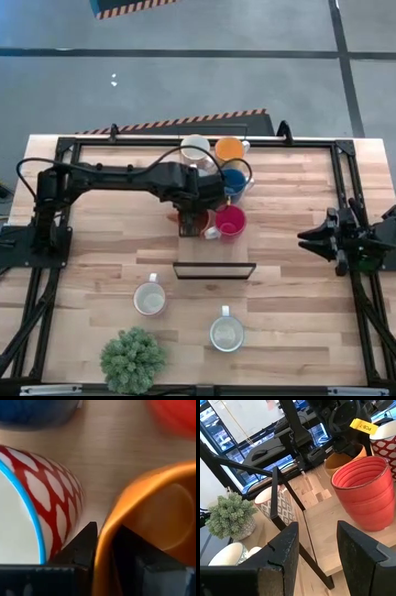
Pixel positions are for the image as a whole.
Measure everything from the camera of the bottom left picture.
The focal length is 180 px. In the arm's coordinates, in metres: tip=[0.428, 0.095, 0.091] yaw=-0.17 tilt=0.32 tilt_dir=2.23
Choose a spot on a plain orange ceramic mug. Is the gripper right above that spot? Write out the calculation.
Plain orange ceramic mug: at (188, 514)
Spot straight below the gripper: (107, 530)
Offset right in the image ≈ 0.057 m
Offset up in the image ≈ 0.004 m
Image right, in the arm's axes = (cos(yaw), sin(yaw)) = (cos(-0.17), sin(-0.17)) = (0.986, -0.169)
Image up, in the arm's axes = (-sin(yaw), cos(yaw)) = (0.169, 0.986)
Move = offset right × image right + offset up × image up = 0.057 × (0.986, -0.169) + 0.004 × (0.169, 0.986) = (0.057, -0.006) m
Target = tip + move = (0.428, 0.095) + (0.057, -0.006) = (0.485, 0.089) m
Length of the move = √(0.057² + (-0.006)²) = 0.057 m
Lined up (within 0.02 m)? 0.057 ≥ 0.02, so no
